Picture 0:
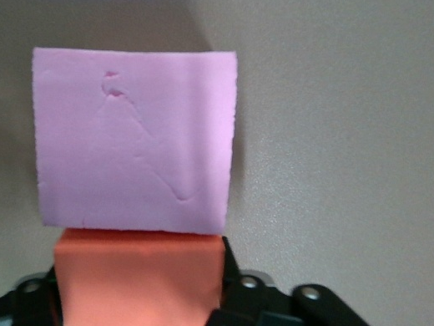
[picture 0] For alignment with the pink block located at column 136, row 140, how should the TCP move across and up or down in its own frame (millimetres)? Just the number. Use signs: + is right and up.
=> [-1, 64]
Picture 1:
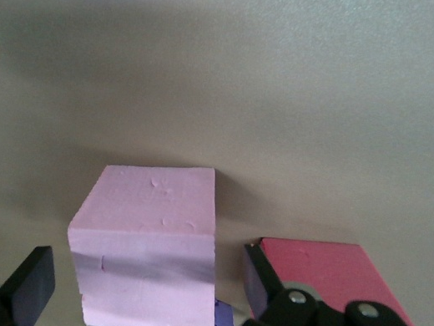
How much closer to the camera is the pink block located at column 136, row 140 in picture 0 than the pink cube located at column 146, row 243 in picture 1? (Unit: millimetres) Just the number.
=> 29
